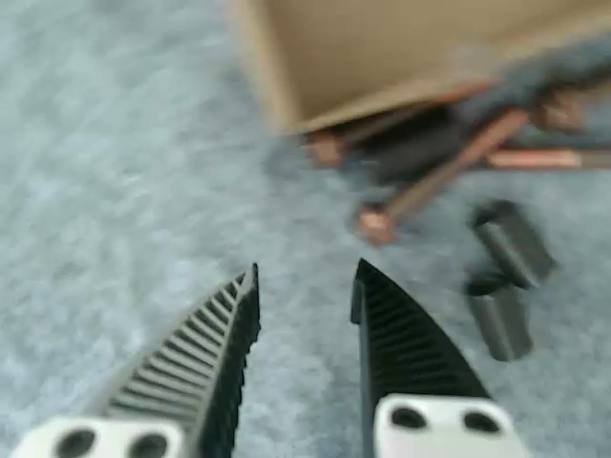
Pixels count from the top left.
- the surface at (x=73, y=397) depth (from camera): 8.0 inches
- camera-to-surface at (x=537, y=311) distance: 7.5 inches
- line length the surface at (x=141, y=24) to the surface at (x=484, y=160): 5.5 inches
